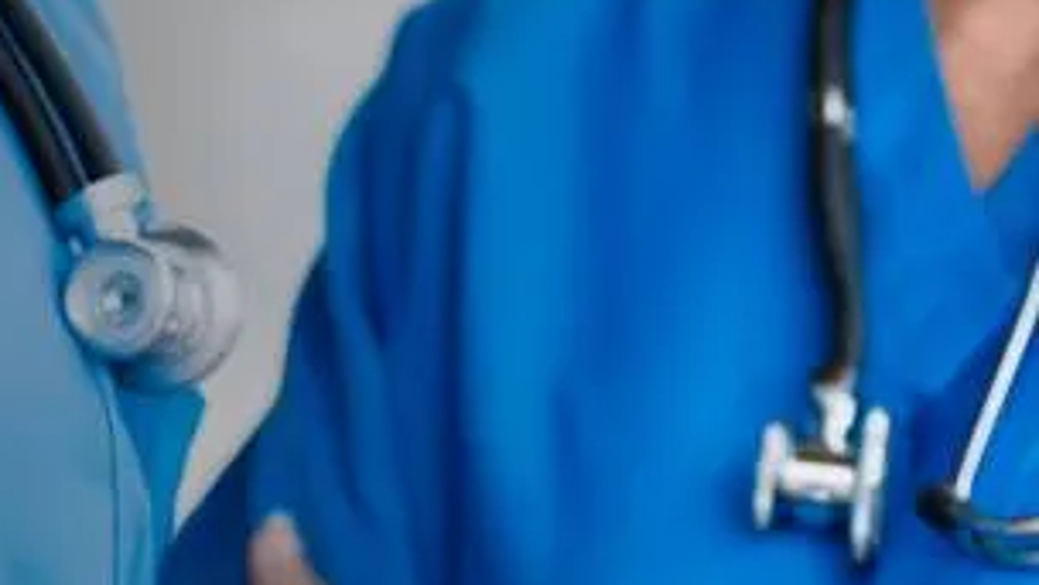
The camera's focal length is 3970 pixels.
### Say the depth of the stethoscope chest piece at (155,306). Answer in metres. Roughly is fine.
1.3 m

